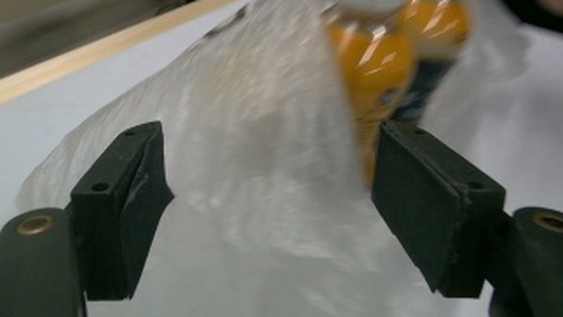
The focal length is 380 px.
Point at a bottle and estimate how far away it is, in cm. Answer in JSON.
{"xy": [370, 44], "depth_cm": 17.4}
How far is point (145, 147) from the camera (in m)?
0.093
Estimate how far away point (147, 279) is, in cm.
22.5
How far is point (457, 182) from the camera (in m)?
0.071
